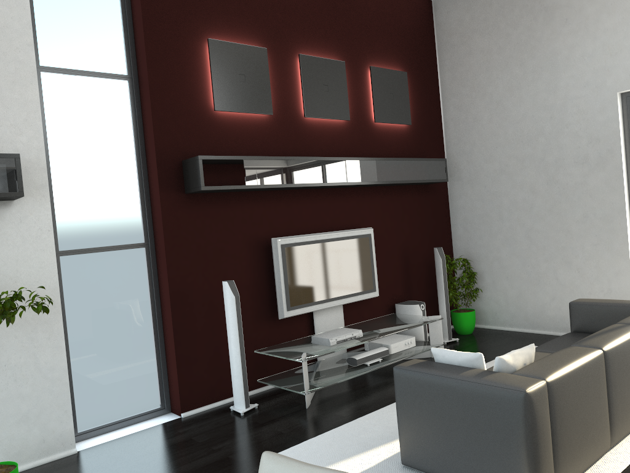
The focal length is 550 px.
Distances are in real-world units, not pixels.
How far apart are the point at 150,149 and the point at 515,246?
4563mm

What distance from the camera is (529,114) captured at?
6.59m

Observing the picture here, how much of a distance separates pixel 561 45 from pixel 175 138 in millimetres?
4478

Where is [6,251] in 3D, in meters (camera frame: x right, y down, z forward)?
(-2.26, 0.11, 4.00)

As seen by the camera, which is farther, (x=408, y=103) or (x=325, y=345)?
(x=408, y=103)

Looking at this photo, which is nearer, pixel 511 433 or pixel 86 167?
pixel 511 433

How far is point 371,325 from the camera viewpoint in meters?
6.01

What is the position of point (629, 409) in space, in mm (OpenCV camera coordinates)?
(2082, 1144, 3617)

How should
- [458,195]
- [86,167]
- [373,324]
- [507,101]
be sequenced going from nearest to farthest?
[86,167]
[373,324]
[507,101]
[458,195]

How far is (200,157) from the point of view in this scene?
4731 millimetres

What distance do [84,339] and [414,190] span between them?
171 inches

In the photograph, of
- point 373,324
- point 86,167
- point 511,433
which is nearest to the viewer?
point 511,433

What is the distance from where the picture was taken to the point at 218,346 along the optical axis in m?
5.12

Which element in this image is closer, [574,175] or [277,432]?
[277,432]

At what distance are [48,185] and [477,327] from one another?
5.50 m

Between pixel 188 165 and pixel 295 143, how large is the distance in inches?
54.3

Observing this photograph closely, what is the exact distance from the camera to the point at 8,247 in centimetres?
401

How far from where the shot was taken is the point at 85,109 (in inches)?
182

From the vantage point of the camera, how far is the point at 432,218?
7320 millimetres

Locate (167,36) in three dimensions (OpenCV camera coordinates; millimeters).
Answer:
(-1325, -1796, 4907)

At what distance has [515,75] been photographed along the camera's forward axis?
6677mm

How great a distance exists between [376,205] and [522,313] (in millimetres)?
2321

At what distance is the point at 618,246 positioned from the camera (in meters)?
5.97
